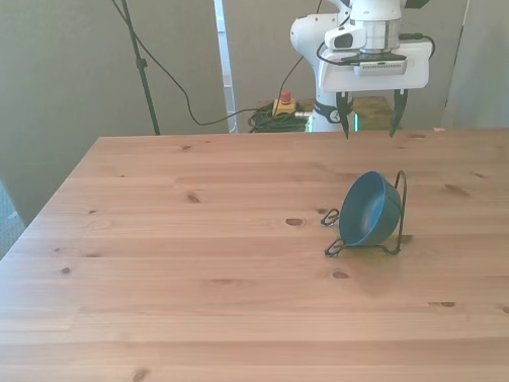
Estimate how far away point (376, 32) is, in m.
0.650
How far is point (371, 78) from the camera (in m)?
0.712
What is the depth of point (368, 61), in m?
0.700
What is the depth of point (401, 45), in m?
0.696
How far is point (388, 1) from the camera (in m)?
0.632
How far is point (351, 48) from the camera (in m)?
0.672
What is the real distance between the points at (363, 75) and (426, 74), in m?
0.110
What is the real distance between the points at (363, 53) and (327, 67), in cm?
6.7
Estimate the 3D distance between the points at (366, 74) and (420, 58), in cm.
9.4
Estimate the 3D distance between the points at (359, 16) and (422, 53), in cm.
13.1
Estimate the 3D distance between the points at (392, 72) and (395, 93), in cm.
4.4
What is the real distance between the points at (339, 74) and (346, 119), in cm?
9.0
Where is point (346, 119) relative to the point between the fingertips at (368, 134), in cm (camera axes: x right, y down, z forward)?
-4.8, -2.7, -2.5
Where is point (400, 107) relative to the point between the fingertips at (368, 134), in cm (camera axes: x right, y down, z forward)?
4.9, -4.6, -3.9
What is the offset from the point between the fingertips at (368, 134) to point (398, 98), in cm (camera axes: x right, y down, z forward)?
4.3, -6.2, -4.7
